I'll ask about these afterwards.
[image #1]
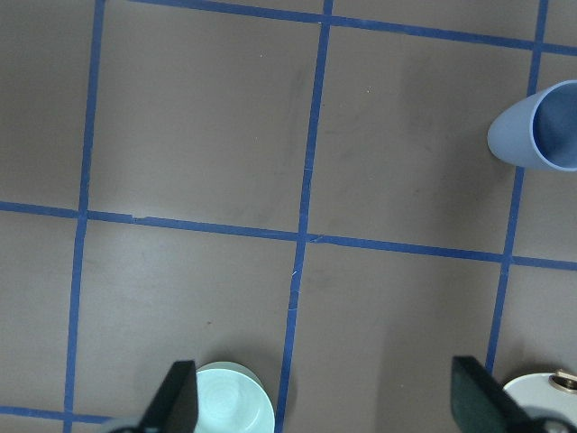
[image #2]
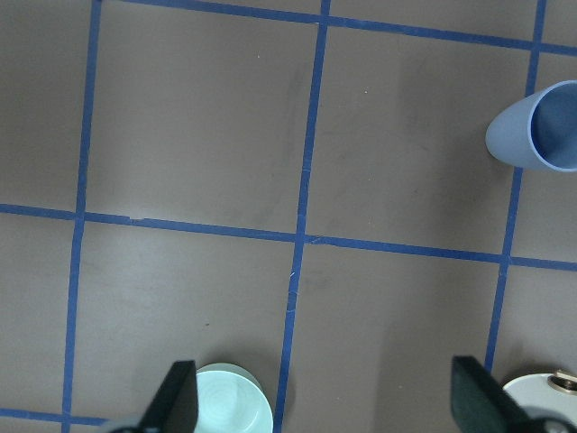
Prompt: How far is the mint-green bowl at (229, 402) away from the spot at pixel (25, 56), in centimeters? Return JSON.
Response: {"answer_cm": 44.6}

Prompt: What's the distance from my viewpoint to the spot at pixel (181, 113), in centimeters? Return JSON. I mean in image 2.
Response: {"answer_cm": 45.8}

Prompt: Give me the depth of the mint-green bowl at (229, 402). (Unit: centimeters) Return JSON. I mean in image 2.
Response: {"answer_cm": 48.7}

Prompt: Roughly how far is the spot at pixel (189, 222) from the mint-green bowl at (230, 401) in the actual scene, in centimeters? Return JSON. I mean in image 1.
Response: {"answer_cm": 21.5}

